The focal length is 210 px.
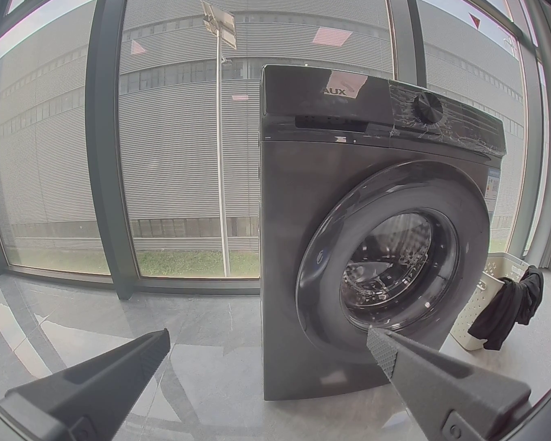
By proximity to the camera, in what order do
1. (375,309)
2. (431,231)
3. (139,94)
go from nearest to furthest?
(431,231) → (375,309) → (139,94)

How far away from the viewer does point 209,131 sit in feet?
2.94

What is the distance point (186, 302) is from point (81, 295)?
0.70 m

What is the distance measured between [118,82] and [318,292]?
1242mm

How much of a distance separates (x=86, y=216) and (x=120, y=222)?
11.51 inches

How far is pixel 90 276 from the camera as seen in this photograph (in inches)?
40.73

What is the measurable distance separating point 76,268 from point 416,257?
176.2 cm

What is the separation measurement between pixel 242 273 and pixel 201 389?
0.63 m

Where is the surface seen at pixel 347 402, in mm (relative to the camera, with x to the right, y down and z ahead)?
(232, 564, 512)

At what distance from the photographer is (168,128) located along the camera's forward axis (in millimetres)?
873

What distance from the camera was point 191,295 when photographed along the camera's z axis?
1037mm

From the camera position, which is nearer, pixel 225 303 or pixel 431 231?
pixel 431 231

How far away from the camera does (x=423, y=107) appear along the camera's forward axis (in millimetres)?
301

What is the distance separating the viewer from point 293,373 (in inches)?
18.50

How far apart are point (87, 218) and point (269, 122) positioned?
1248 millimetres

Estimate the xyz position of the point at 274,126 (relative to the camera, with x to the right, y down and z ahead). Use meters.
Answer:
(-0.001, -0.142, 0.305)

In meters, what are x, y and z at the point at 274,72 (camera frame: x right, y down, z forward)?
(0.001, -0.226, 0.285)

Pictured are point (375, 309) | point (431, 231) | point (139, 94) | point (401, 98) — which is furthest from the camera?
point (139, 94)

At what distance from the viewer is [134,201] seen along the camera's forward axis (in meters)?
0.95

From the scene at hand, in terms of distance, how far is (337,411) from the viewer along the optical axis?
485 mm

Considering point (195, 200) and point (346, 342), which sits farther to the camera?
point (195, 200)

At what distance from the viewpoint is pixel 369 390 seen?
0.54 metres

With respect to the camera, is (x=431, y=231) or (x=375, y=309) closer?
(x=431, y=231)
